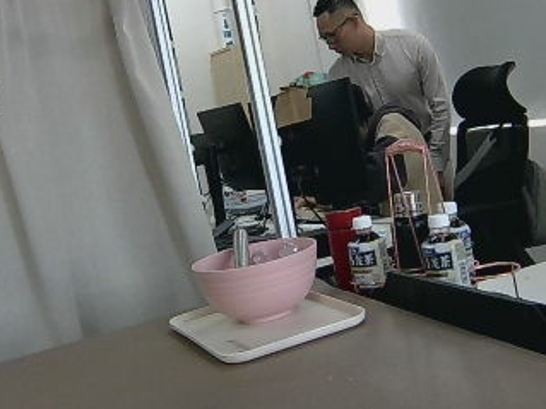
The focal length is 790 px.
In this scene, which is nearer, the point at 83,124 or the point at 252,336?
the point at 252,336

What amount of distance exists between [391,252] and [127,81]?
0.904 metres

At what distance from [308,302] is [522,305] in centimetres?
43.9

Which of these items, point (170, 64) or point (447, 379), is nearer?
point (447, 379)

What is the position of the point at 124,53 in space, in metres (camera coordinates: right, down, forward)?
(-0.360, -0.365, 1.897)

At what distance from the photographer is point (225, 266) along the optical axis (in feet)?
4.269

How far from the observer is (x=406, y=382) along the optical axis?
2.818ft

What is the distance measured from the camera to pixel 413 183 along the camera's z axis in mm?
1320

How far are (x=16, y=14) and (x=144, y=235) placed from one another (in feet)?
1.991

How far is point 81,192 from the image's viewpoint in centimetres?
189.9

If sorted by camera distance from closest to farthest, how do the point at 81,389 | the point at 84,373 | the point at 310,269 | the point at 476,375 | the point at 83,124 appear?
1. the point at 476,375
2. the point at 81,389
3. the point at 84,373
4. the point at 310,269
5. the point at 83,124

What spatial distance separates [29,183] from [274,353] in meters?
0.997

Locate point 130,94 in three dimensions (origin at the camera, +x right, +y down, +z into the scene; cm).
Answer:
(-34.7, -26.8, 192.2)

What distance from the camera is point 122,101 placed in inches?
76.25

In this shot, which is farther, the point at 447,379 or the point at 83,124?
the point at 83,124

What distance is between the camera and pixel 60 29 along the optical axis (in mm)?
1889

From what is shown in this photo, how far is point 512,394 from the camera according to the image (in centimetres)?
77.3

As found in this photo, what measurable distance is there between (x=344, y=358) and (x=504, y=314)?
196 millimetres

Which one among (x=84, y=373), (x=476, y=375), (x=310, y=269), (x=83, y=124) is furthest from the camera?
(x=83, y=124)

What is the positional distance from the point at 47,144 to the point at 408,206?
952mm

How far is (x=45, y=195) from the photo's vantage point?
1.858 meters

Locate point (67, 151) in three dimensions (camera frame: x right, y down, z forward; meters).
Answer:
(-0.491, -0.127, 1.892)

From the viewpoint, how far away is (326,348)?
1.028 m
